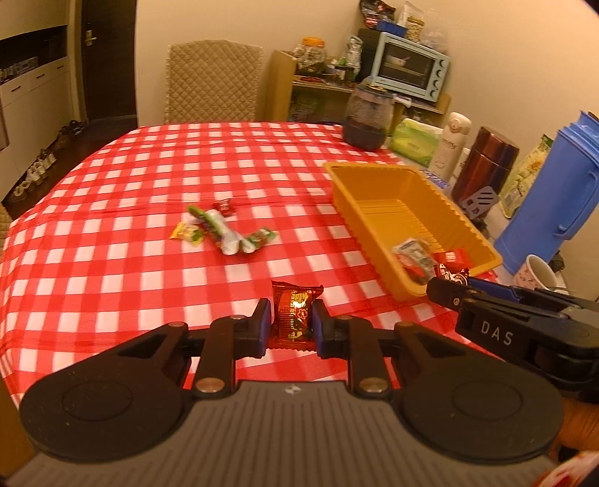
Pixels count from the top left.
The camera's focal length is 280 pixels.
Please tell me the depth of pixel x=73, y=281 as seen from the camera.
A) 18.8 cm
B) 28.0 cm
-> B
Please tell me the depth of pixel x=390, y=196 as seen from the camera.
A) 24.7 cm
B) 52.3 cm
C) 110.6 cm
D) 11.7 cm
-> B
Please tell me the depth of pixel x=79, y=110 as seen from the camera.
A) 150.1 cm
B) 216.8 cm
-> B
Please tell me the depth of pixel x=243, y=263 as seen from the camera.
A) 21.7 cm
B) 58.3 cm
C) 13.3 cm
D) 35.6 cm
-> D
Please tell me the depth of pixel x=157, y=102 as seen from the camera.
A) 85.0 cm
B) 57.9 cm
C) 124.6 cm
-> C
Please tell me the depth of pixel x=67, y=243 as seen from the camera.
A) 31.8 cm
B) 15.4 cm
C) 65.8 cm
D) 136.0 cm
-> A
